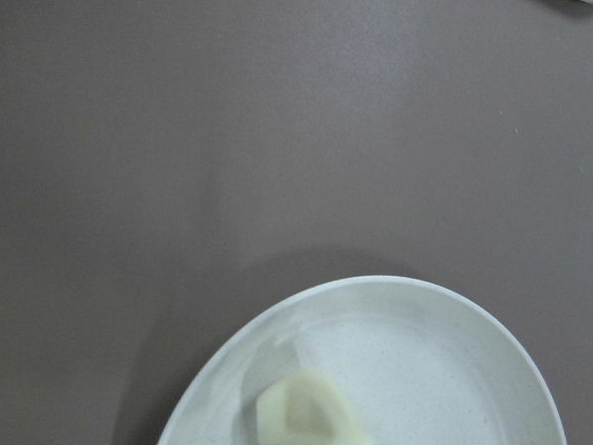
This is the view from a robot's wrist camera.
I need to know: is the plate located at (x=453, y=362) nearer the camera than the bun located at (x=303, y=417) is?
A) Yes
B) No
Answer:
B
